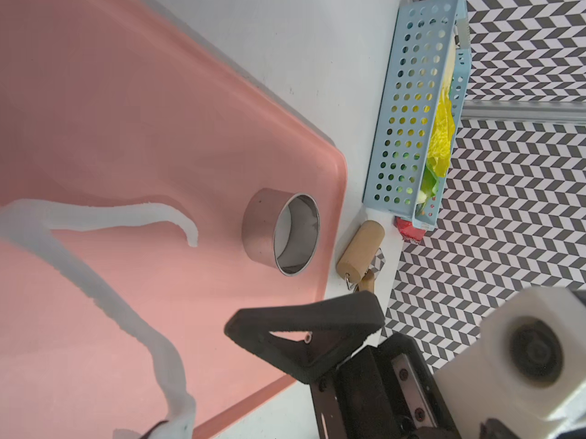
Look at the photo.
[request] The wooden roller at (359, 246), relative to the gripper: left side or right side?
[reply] right
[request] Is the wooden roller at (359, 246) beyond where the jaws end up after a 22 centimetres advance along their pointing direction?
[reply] yes
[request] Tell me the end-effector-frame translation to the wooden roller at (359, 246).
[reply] right: 8.7 centimetres, down: 12.8 centimetres and forward: 36.0 centimetres
